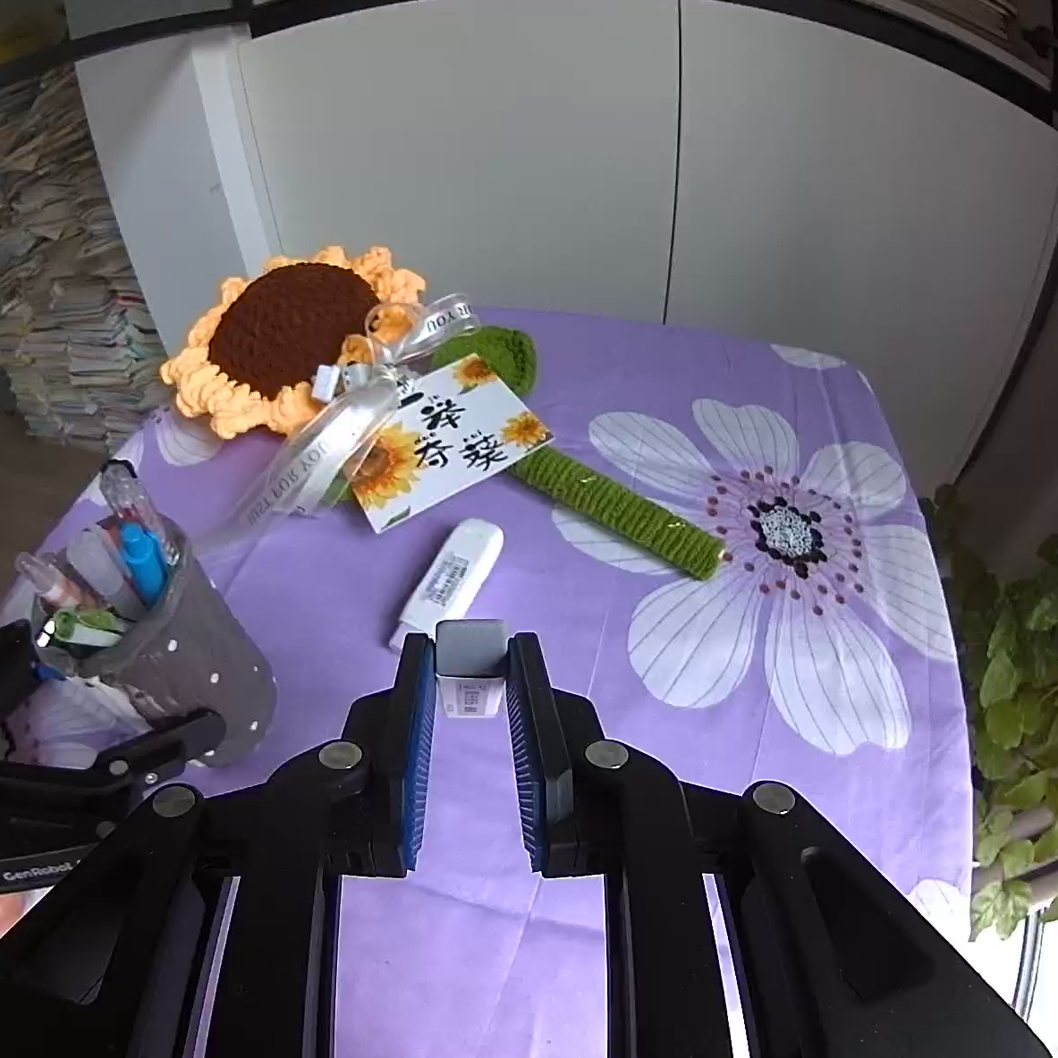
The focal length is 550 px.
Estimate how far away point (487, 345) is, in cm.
37.5
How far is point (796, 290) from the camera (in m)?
0.54
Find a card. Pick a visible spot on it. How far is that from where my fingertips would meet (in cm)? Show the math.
Where the fingertips would meet: at (473, 659), depth ≈ 12.9 cm
Card: at (456, 430), depth ≈ 30.9 cm
Ahead = object depth − fingertip depth = 30.9 − 12.9 = 18.0 cm
Right of the fingertips ≈ -0.8 cm
Down from the fingertips ≈ -8.0 cm
Straight-line distance = √(ahead² + right² + down²) = √(18.0² + (-0.8)² + (-8.0)²) = 19.7 cm
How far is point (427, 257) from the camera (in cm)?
65.5
